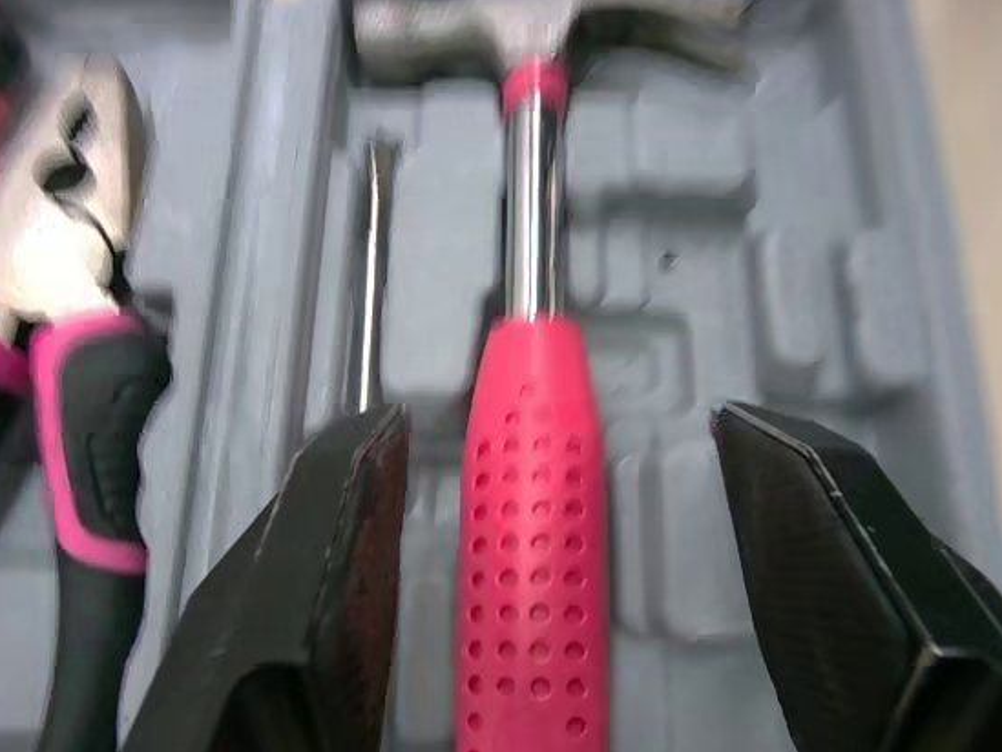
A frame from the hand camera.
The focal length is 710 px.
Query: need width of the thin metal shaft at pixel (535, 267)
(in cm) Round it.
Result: 1
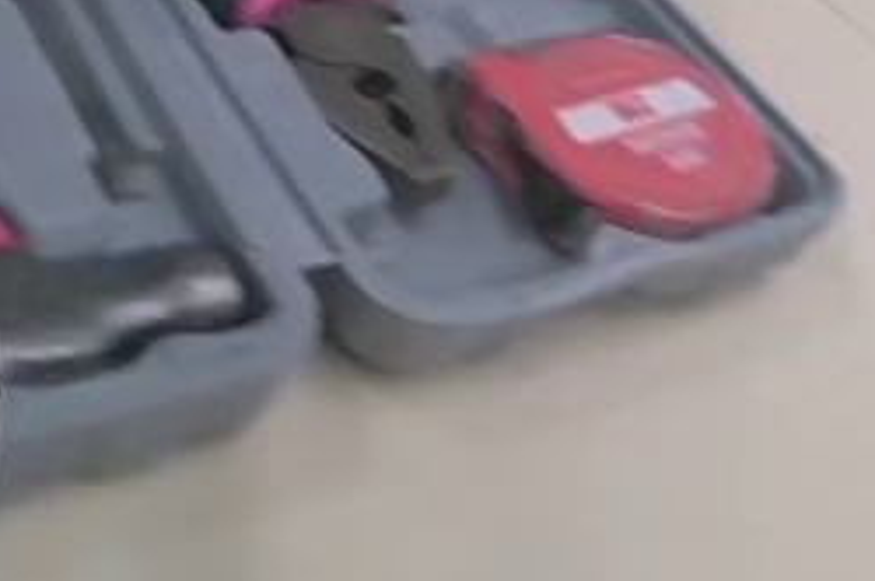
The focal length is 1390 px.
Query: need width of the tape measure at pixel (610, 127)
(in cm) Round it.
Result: 6
